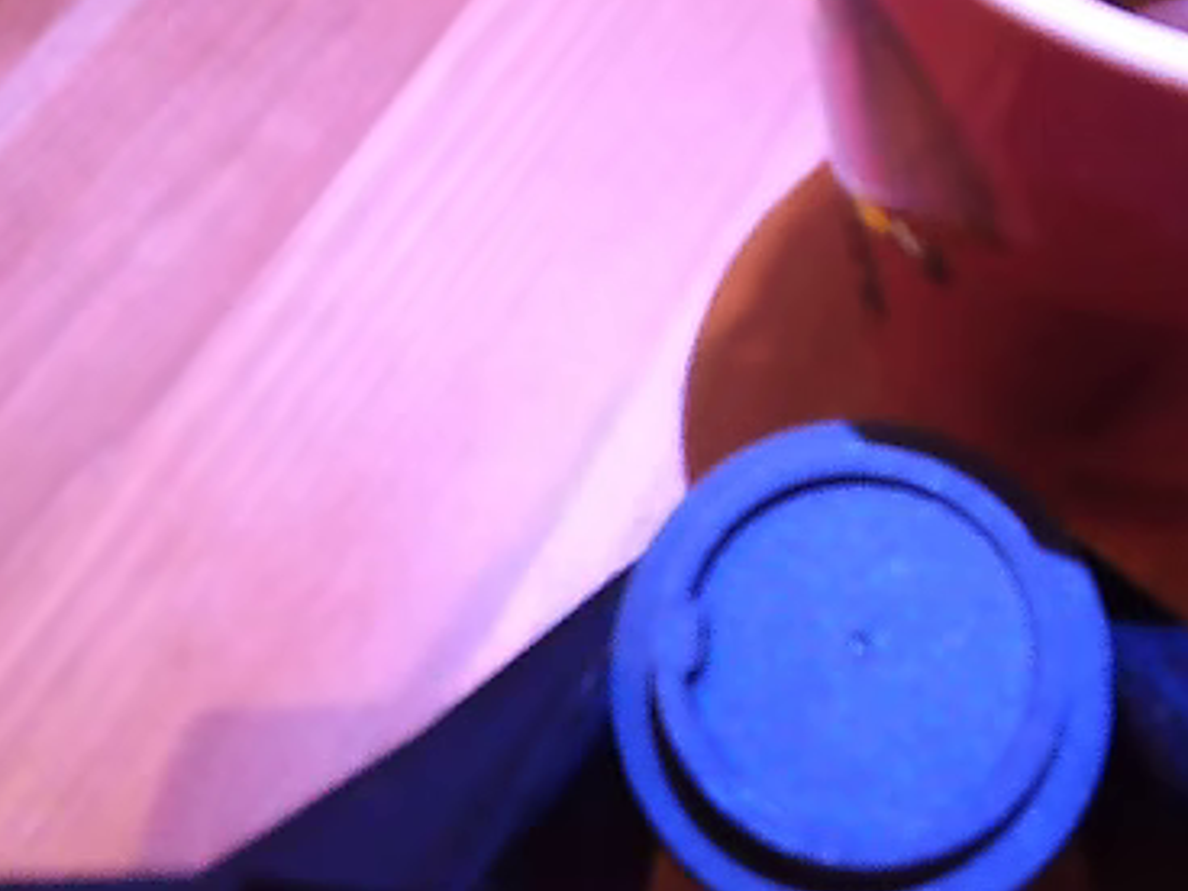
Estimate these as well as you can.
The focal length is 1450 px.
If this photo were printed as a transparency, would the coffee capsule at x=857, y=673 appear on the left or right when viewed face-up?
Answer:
right
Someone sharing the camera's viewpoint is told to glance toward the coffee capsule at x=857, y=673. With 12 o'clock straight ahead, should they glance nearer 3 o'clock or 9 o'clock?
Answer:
3 o'clock
